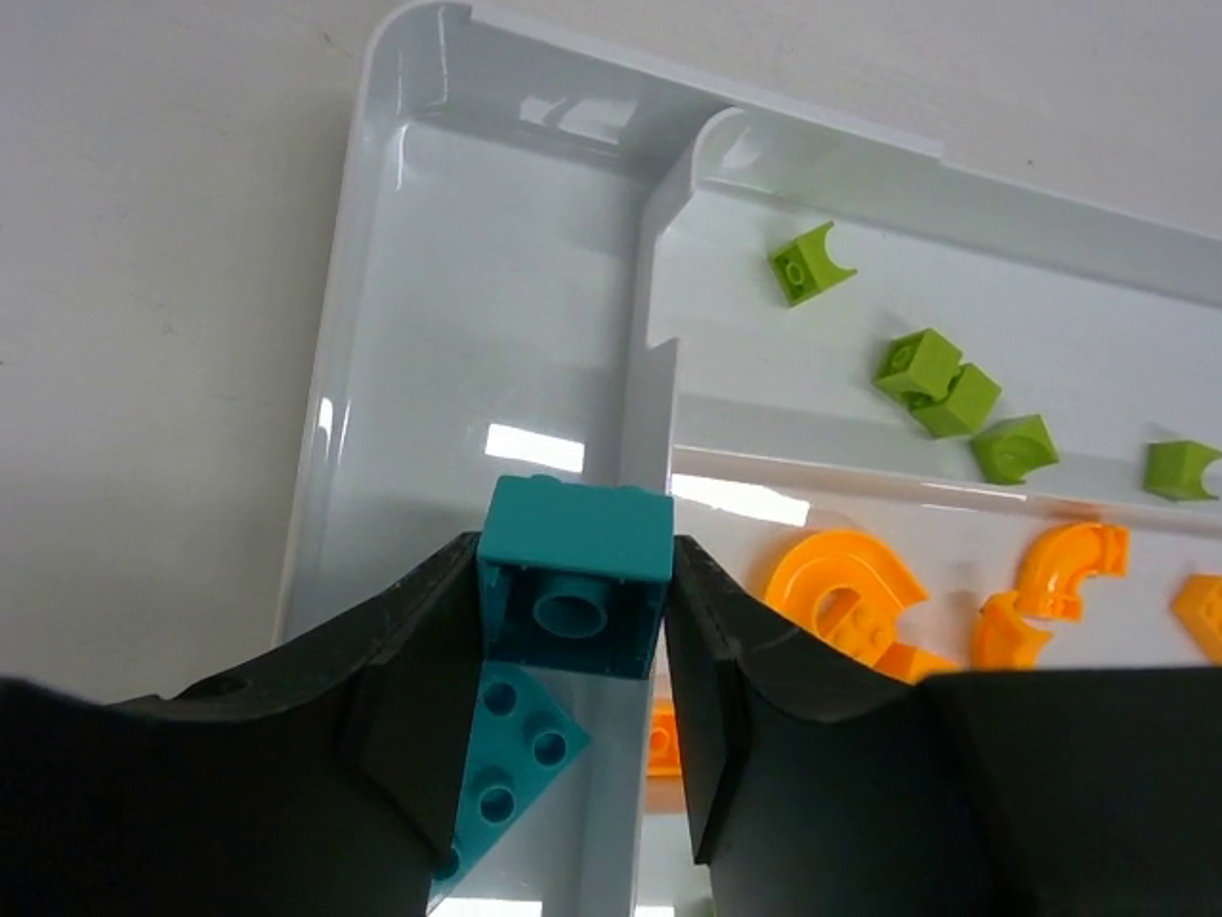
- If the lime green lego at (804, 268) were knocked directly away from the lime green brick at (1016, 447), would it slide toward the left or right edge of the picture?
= left
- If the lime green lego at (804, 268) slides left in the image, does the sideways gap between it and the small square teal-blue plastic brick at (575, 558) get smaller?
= yes
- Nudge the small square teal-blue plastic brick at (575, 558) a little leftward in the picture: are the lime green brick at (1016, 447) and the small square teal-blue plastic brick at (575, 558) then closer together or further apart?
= further apart
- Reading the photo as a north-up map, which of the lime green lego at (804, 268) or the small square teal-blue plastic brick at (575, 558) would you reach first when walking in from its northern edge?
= the lime green lego
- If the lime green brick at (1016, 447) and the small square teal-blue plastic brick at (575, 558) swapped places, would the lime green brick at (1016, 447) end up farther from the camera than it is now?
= no
